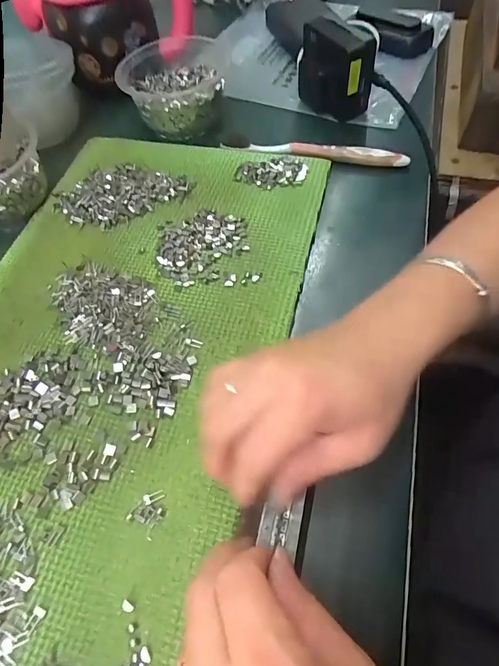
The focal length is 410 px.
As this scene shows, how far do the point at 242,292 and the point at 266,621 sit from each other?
21.9 cm

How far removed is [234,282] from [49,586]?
0.743 ft

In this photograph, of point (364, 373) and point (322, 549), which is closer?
point (364, 373)

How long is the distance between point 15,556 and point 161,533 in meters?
0.084

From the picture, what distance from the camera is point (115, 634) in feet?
0.688

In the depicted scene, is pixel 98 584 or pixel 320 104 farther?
pixel 320 104

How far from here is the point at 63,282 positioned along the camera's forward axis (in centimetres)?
33.6

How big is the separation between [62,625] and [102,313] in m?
0.196

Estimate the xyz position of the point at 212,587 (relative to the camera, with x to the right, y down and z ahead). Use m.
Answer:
(-0.015, 0.103, 0.164)

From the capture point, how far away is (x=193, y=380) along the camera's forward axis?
28.0cm

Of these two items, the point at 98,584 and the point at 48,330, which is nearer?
the point at 98,584

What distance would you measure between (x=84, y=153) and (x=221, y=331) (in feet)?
0.901

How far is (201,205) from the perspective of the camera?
1.204ft

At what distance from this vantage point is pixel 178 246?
0.342 metres

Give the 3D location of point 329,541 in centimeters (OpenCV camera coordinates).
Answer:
(4.6, 12.0, 23.3)

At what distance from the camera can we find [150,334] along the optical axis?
30.2cm

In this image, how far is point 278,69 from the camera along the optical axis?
0.501 meters

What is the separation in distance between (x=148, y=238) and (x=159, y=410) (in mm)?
163

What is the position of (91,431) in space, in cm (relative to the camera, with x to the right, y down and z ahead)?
(-10.4, 6.5, 26.7)

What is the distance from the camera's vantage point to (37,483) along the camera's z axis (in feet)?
0.827

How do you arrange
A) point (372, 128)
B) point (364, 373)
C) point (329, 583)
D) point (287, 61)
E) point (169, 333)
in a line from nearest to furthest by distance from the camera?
point (364, 373), point (329, 583), point (169, 333), point (372, 128), point (287, 61)

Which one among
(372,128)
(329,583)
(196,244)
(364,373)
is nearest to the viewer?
(364,373)

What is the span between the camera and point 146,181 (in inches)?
15.22
